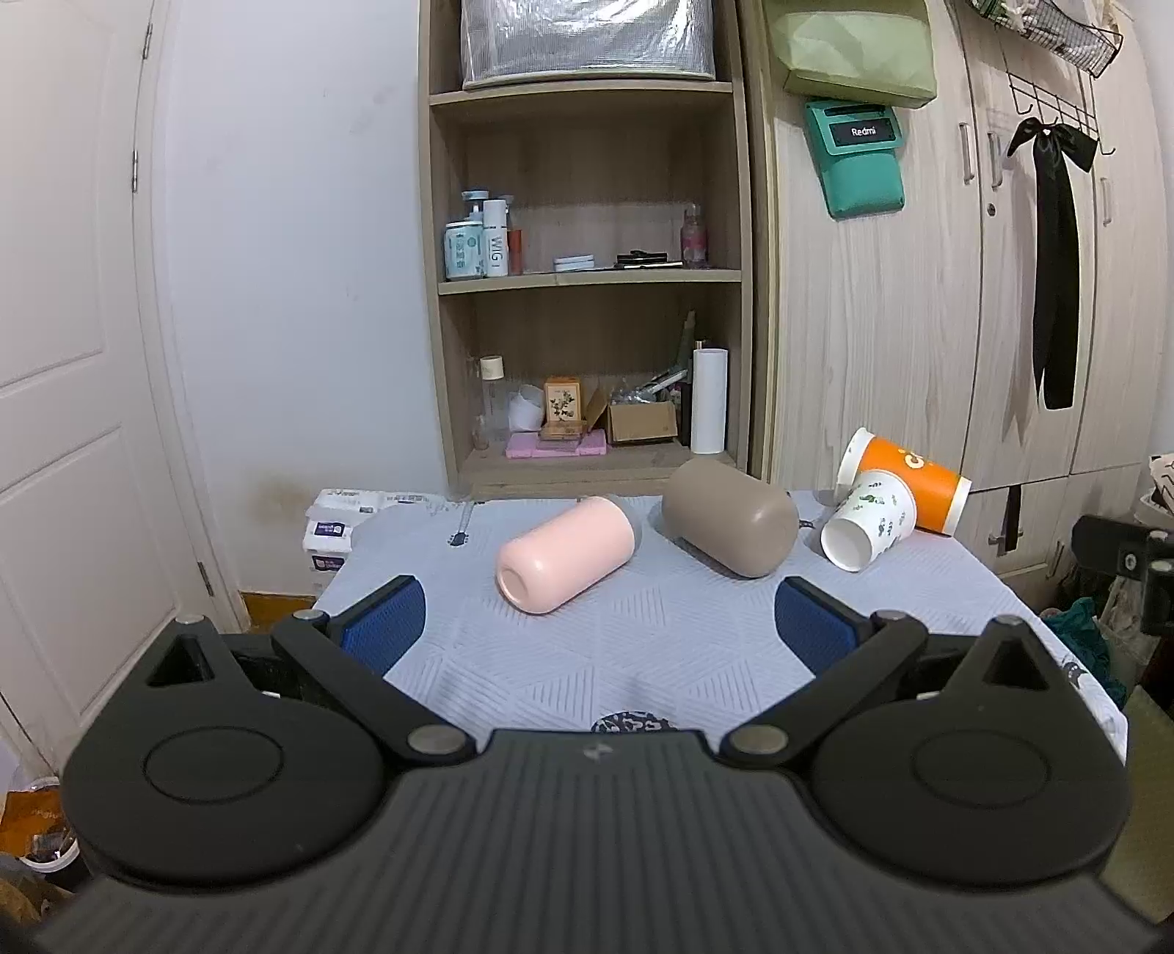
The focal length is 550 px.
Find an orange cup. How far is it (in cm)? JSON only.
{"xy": [939, 492], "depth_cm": 45.6}
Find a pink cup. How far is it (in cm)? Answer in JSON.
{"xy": [548, 564], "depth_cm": 38.6}
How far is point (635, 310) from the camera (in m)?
1.064
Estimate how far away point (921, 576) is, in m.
0.408
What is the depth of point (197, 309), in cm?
109.2
